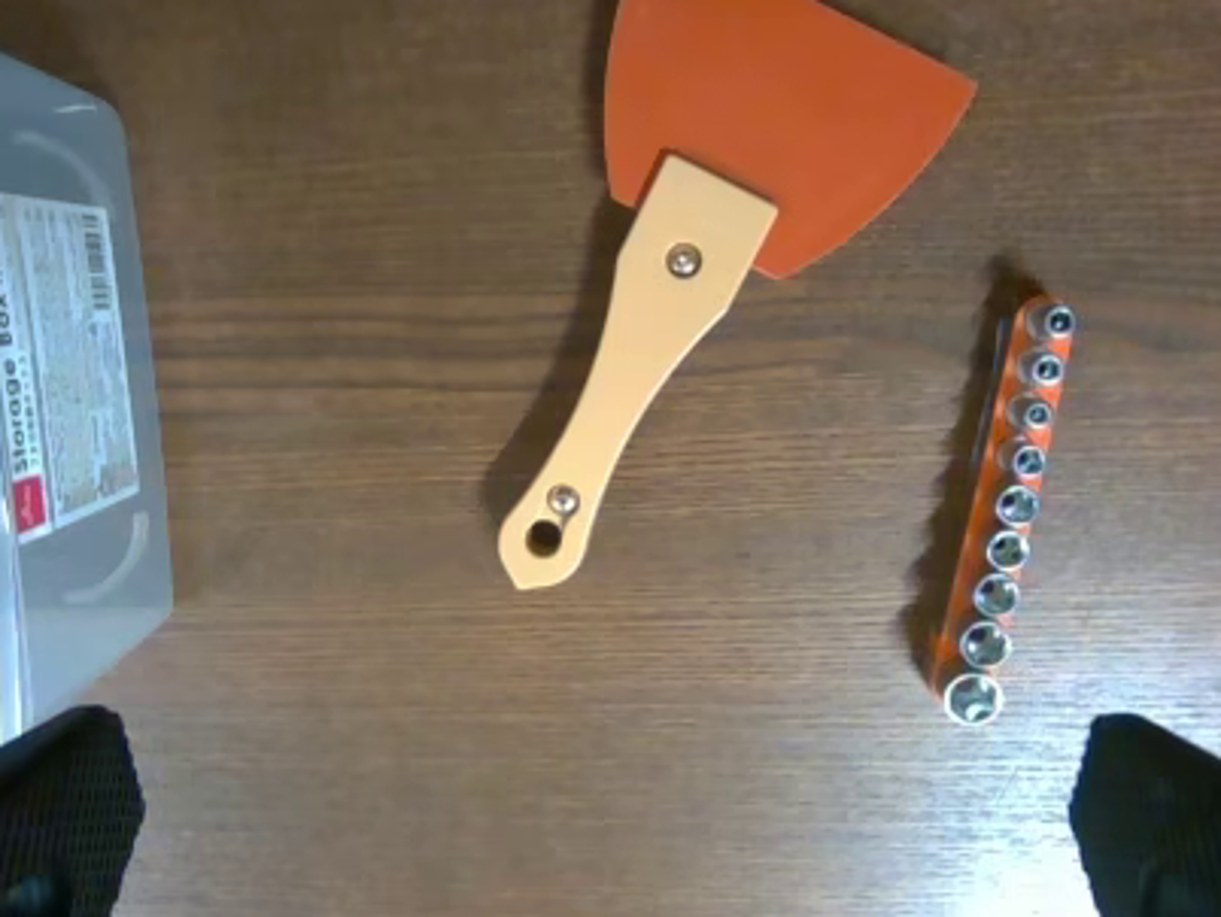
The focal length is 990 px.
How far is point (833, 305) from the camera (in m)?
0.287
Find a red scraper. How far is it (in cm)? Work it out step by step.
Location: (782, 113)
Edge pixels: (520, 589), (814, 2)
Size in pixels = √((814 − 520)² + (589 − 2)²) = 657 px
Physical size ≈ 18.3 cm
Depth = focal length × physical size / size in pixels = 990 × 18.3 / 657 = 27.6 cm
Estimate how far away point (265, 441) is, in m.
0.305
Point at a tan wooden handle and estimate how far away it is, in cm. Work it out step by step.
Location: (703, 223)
Edge pixels: (519, 588), (723, 181)
Size in pixels = √((723 − 519)² + (588 − 181)²) = 455 px
Physical size ≈ 12.9 cm
Depth = focal length × physical size / size in pixels = 990 × 12.9 / 455 = 28.1 cm
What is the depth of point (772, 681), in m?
0.301
